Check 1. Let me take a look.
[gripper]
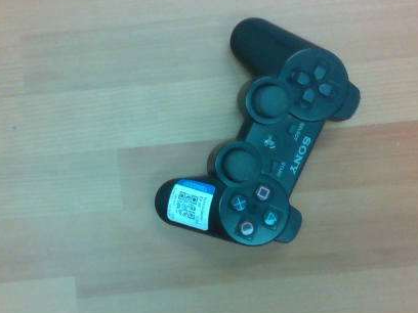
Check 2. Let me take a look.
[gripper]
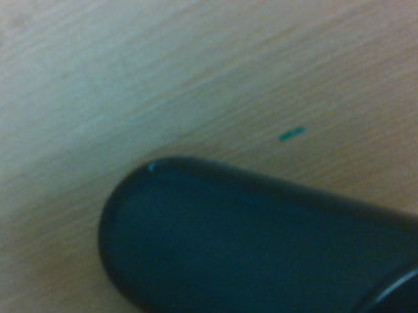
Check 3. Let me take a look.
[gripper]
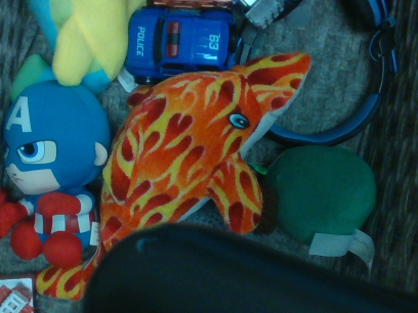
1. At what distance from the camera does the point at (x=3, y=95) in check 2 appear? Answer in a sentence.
It's roughly 13.8 cm from the lens.
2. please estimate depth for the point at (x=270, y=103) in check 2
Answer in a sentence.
It's about 14.4 cm away.
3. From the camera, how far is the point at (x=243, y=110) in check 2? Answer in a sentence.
I'd estimate 14.4 cm.
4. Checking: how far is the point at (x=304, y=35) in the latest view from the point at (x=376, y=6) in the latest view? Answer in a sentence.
The distance is about 4.7 cm.
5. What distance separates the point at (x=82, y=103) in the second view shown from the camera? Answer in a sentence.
I'd say 14.0 cm.
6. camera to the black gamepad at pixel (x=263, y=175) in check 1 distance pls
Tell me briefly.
About 35.2 cm from the camera.
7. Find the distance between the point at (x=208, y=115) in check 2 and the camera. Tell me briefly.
About 14.3 cm from the camera.
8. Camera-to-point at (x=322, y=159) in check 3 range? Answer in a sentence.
Its depth is about 40.7 cm.
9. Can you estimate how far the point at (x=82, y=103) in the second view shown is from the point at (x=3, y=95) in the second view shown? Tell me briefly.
About 1.8 cm.
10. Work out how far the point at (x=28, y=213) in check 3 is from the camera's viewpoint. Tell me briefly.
About 40.9 cm from the camera.
